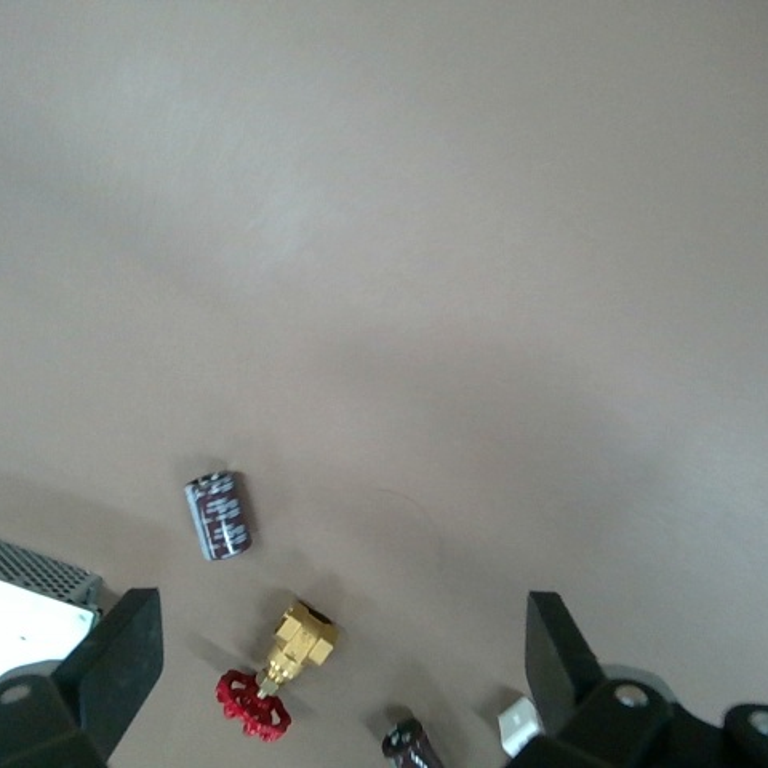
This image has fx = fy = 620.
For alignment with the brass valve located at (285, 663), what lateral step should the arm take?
0.049 metres to the left.
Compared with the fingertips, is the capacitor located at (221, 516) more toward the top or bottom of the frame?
Top.
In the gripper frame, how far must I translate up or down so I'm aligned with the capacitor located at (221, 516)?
0.029 metres down.
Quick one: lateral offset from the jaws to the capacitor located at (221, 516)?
0.085 metres to the left.
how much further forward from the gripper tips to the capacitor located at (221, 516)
0.198 metres.
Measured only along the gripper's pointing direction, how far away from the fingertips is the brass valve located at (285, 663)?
0.198 metres.
